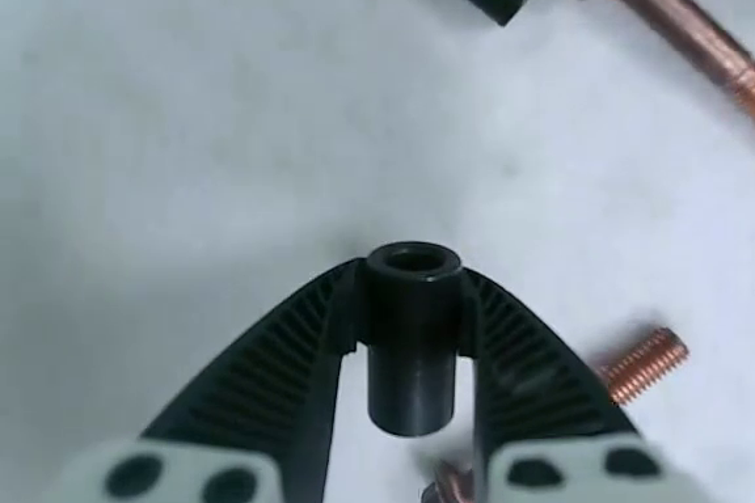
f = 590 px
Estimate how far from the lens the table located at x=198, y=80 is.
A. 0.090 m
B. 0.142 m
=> B. 0.142 m
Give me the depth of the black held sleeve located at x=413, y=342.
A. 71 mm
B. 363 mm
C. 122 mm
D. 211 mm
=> C. 122 mm
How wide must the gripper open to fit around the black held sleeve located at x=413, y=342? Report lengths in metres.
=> 0.022 m
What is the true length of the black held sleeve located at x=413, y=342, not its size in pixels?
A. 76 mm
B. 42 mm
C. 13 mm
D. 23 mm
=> B. 42 mm
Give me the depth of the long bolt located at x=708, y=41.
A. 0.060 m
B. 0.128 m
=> B. 0.128 m
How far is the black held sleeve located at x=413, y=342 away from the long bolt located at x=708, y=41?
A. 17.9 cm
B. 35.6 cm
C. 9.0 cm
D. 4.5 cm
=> C. 9.0 cm
